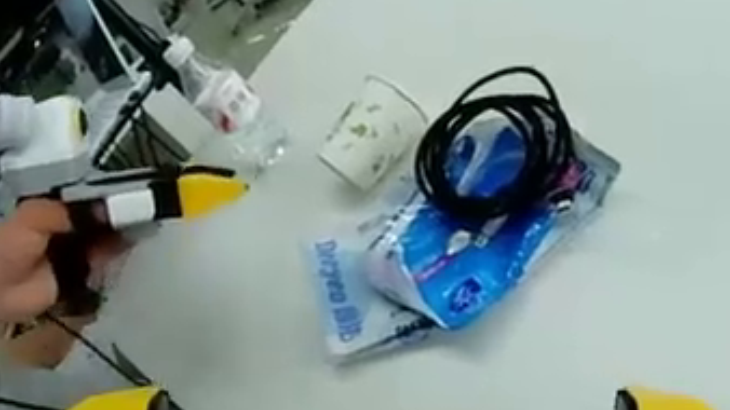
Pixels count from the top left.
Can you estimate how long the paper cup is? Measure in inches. 3.3
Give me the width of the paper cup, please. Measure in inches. 2.3
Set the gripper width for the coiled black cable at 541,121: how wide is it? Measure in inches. 4.3
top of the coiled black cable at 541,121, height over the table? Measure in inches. 1.7
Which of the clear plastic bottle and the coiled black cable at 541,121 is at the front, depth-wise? coiled black cable
